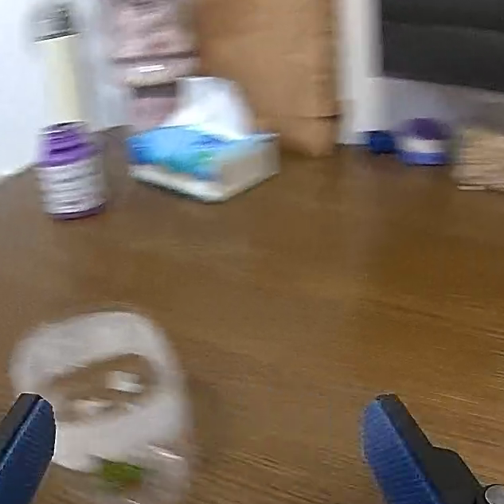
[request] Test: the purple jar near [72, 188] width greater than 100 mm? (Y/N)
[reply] N
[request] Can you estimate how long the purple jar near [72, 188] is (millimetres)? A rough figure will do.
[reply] 104
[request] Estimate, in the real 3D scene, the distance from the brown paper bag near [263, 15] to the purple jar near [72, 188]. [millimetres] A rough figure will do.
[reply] 338
